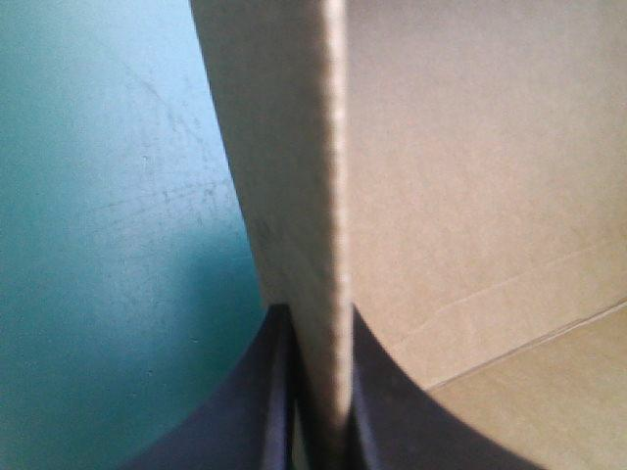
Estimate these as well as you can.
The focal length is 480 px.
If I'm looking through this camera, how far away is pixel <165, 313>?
About 29.5 centimeters.
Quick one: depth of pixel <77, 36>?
That's 32.5 centimeters.
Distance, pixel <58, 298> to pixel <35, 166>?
Approximately 8.1 centimeters.
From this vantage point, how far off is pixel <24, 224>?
Looks like 28.5 centimeters.
